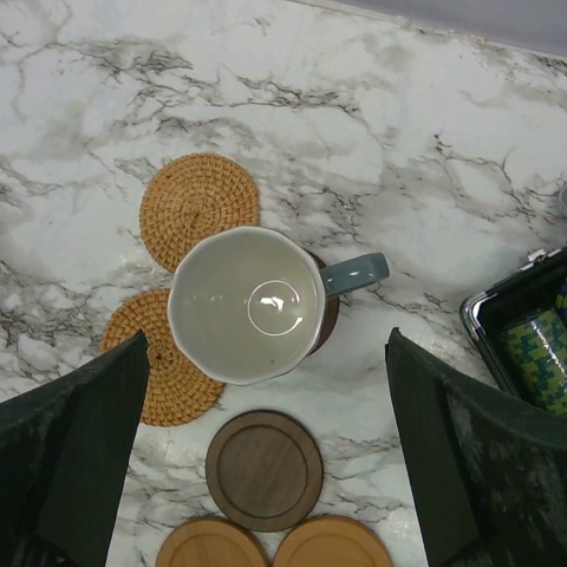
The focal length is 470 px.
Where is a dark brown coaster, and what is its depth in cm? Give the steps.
Pixel: (265, 467)
Endpoints: (264, 411), (264, 530)
Span in pixels = 530 − 411 = 119 px
Actual span ≈ 8.8 cm
Depth = focal length × actual span / span in pixels = 470 × 8.8 / 119 = 34.8 cm
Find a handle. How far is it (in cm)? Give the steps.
Pixel: (365, 271)
Endpoints: (324, 284), (387, 263)
Span in pixels = √((387 − 324)² + (284 − 263)²) = 66 px
Actual span ≈ 3.7 cm
Depth = focal length × actual span / span in pixels = 470 × 3.7 / 66 = 26.3 cm
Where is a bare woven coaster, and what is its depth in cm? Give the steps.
Pixel: (181, 392)
Endpoints: (124, 303), (192, 420)
Span in pixels = √((192 − 124)² + (420 − 303)²) = 135 px
Actual span ≈ 10.6 cm
Depth = focal length × actual span / span in pixels = 470 × 10.6 / 135 = 36.9 cm
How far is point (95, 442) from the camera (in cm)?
10.8
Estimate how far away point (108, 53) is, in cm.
39.3
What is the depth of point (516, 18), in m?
0.340
